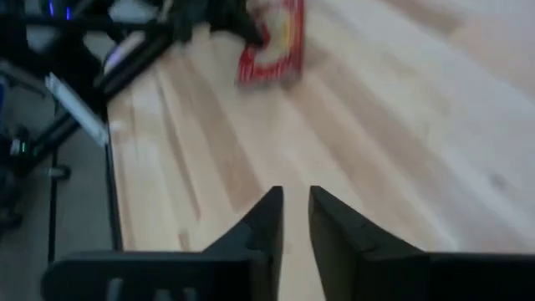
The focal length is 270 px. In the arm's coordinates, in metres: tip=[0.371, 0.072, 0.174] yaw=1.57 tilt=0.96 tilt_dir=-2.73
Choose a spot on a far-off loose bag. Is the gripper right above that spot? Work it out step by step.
Far-off loose bag: pixel (272, 42)
Where the gripper would land: (373, 250)
Offset right in the picture ≈ -0.097 m
Offset up in the picture ≈ 0.310 m
Picture right, in the arm's axes = (cos(yaw), sin(yaw)) = (cos(1.57), sin(1.57)) = (0.001, 1.000)
Picture up, in the arm's axes = (-sin(yaw), cos(yaw)) = (-1.000, 0.001)
Move = offset right × picture right + offset up × picture up = -0.097 × (0.001, 1.000) + 0.310 × (-1.000, 0.001) = (-0.310, -0.097) m
Goal = tip + move = (0.371, 0.072) + (-0.310, -0.097) = (0.061, -0.025) m
Length of the move = √((-0.310)² + (-0.097)²) = 0.325 m
Lined up (within 0.02 m)? 0.325 ≥ 0.02, so no
